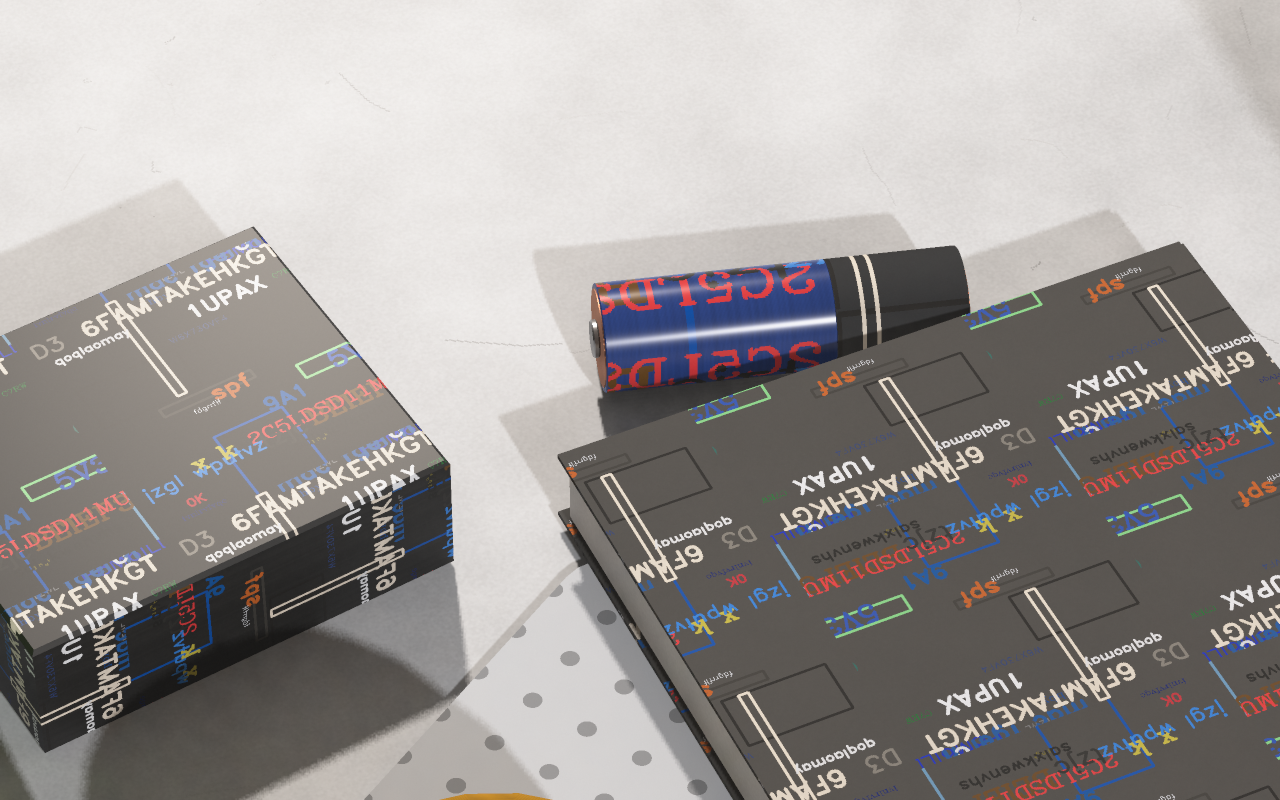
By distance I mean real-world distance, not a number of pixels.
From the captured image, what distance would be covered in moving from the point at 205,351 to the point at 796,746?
137mm

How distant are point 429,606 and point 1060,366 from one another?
0.126 metres

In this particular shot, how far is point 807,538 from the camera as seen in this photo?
0.891 meters

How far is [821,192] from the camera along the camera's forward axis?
3.212ft

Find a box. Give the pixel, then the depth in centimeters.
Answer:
(194, 485), 88.7 centimeters

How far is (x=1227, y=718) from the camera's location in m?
0.863

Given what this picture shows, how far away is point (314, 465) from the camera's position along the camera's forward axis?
0.891 m

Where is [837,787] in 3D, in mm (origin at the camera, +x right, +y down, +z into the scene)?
(34, 67, 852)

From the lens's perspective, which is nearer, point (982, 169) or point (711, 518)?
point (711, 518)

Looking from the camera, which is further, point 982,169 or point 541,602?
point 982,169

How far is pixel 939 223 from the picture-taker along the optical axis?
973 mm

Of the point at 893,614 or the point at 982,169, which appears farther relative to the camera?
the point at 982,169

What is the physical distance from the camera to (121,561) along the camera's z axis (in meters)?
0.875

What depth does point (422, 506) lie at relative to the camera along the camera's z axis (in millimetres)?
895

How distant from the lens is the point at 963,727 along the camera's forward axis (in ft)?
2.826

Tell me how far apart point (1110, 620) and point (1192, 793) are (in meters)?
0.041

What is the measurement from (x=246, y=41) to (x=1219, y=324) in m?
0.213

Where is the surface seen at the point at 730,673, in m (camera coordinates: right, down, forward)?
(0.016, 0.048, 0.870)
